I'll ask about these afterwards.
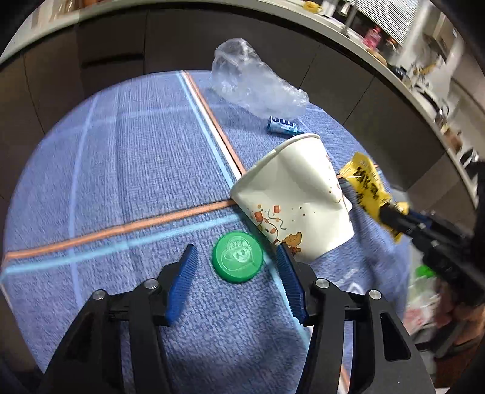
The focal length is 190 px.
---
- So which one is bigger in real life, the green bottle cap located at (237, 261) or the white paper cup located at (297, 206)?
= white paper cup
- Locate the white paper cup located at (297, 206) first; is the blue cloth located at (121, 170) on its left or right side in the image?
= left
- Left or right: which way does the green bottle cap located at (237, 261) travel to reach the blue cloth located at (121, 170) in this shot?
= left
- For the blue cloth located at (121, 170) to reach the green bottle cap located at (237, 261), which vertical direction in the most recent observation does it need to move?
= down
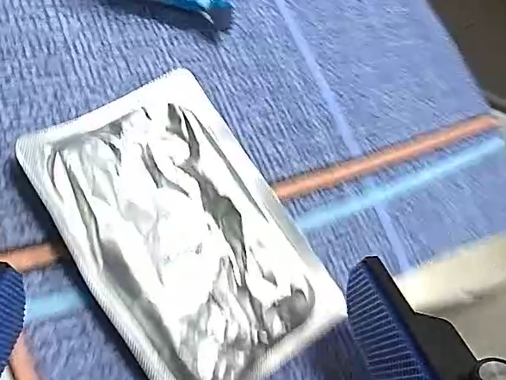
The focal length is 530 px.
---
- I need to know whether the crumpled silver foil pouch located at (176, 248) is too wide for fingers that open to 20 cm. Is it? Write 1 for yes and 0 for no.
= 0
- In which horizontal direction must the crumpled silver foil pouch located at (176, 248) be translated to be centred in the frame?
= right
